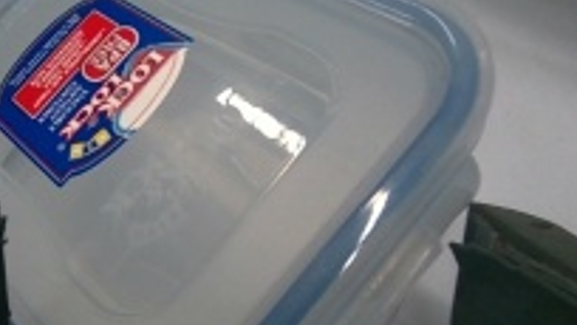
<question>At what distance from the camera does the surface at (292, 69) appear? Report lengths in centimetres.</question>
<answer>10.7 cm</answer>
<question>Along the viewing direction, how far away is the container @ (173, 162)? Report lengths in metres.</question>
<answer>0.104 m</answer>
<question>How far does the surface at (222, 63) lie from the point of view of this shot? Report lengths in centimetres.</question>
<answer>11.1 cm</answer>
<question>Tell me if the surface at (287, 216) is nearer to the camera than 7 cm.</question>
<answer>nope</answer>
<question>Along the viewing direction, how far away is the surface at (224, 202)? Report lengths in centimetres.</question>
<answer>9.8 cm</answer>
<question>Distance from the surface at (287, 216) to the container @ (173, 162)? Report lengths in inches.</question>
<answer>0.9 in</answer>
